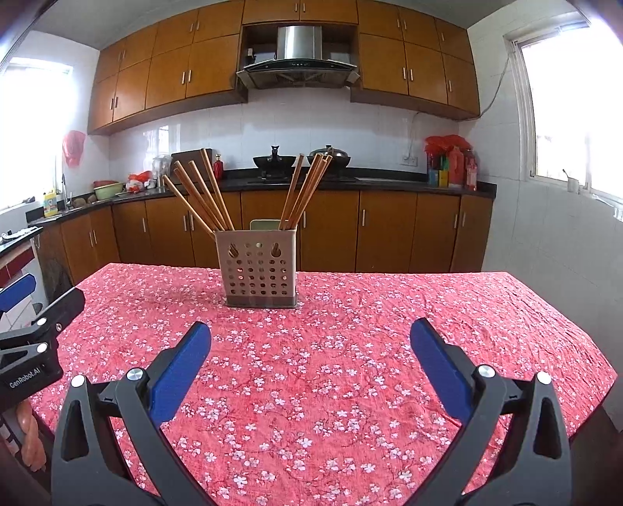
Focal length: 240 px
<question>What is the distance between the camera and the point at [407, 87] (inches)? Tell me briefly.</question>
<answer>From the viewpoint of this photo, the point at [407, 87] is 52.4 inches away.</answer>
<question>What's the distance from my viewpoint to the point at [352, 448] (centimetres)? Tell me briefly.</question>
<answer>The point at [352, 448] lies at roughly 16.3 centimetres from the camera.</answer>
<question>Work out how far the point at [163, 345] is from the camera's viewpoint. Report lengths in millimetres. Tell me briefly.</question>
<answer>Seen from the camera, the point at [163, 345] lies at a depth of 280 millimetres.</answer>
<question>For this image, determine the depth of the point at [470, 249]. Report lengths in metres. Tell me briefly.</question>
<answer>From where the picture was taken, the point at [470, 249] is about 1.558 metres away.</answer>
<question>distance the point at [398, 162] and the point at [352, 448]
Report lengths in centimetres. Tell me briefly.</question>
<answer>The straight-line distance between the point at [398, 162] and the point at [352, 448] is 206.2 centimetres.</answer>
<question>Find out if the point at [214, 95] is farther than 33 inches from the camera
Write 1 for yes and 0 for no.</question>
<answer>1</answer>
